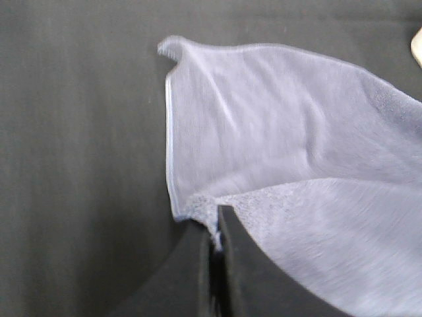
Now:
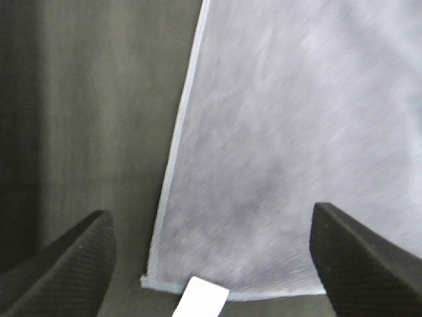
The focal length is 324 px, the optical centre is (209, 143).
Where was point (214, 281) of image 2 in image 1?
out of view
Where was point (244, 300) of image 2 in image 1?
out of view
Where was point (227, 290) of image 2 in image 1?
out of view
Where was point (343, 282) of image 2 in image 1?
on the gripper
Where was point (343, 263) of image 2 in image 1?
on the gripper
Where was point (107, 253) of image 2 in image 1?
on the gripper
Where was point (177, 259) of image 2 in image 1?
out of view
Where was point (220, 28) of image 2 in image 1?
[180, 186]
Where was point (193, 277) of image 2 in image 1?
out of view
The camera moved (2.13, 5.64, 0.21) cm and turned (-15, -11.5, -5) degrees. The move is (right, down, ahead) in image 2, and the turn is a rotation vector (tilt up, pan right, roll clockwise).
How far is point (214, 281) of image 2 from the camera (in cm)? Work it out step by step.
Same point in image 1: out of view, so can't triangulate
Depth by eye ~ 22.1 cm
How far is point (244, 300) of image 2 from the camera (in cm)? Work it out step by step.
Same point in image 1: out of view, so can't triangulate
Depth by eye ~ 22.2 cm
